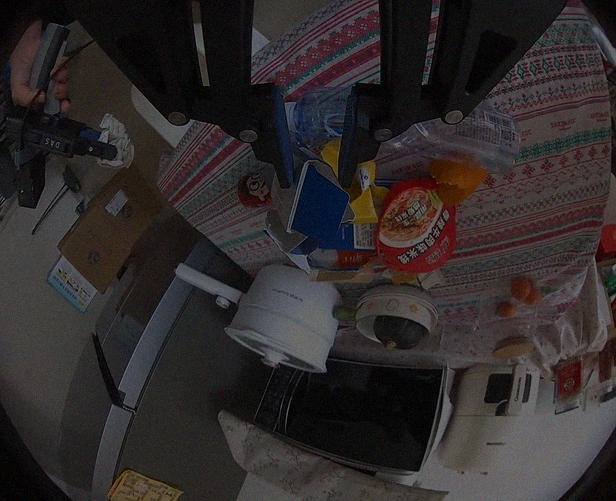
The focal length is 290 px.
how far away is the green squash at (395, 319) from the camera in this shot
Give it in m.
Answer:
Around 0.380 m
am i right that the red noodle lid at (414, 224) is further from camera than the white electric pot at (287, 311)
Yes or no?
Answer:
No
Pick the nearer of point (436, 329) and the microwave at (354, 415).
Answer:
The microwave at (354, 415)
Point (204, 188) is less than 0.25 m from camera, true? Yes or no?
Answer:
No
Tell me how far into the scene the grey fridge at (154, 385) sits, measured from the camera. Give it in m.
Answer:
Around 0.440 m
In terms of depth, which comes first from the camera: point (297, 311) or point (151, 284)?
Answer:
Point (297, 311)
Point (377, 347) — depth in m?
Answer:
Around 0.544 m
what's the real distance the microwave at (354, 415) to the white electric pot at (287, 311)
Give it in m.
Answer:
Around 0.293 m
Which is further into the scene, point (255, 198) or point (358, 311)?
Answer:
Point (358, 311)
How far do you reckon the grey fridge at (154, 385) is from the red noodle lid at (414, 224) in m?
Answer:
Around 0.700 m
